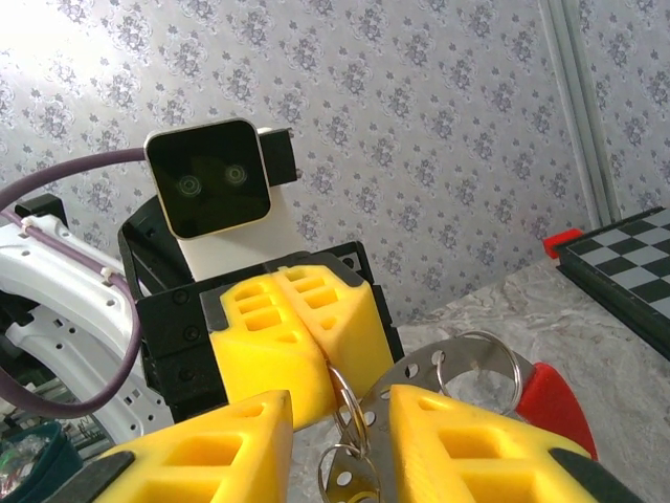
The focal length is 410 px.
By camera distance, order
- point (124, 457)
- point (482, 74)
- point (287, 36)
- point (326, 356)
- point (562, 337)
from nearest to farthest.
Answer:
1. point (124, 457)
2. point (326, 356)
3. point (562, 337)
4. point (287, 36)
5. point (482, 74)

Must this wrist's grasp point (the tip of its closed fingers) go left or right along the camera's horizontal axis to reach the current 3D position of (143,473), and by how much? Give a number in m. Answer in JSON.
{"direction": "left", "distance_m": 0.029}

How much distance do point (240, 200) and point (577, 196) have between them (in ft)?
2.625

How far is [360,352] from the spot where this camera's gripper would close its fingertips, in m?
0.020

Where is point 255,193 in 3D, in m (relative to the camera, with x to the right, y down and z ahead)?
(-0.033, -0.024, 0.169)

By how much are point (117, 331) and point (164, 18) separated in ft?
1.727

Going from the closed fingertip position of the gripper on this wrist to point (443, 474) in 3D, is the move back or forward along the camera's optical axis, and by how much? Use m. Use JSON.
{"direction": "back", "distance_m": 0.036}

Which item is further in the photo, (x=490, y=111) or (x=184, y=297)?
(x=490, y=111)

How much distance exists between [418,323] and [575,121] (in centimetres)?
46.1

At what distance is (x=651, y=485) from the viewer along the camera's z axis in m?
0.349

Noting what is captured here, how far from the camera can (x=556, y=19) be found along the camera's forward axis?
673 millimetres

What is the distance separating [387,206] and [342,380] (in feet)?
2.161

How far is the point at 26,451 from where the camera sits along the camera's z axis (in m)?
0.695

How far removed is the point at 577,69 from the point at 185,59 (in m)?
0.652

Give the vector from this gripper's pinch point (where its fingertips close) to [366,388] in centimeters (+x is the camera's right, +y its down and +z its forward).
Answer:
(0.7, 0.0, 1.3)

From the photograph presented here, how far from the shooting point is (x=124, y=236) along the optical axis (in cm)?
22.9

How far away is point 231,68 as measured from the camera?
2.128ft

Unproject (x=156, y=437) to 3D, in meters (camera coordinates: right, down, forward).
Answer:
(-0.031, 0.032, 0.069)

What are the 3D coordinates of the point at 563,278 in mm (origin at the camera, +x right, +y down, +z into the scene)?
(373, 43, 666)

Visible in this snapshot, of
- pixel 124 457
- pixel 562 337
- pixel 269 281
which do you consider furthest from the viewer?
pixel 562 337

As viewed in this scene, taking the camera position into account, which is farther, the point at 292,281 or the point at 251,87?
the point at 251,87

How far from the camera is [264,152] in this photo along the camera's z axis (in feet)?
0.549

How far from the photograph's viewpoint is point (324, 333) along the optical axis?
10.6cm

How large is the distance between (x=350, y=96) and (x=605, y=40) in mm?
407

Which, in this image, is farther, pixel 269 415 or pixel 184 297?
pixel 184 297

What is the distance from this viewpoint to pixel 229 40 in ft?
2.092

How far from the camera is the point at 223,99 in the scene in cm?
65.8
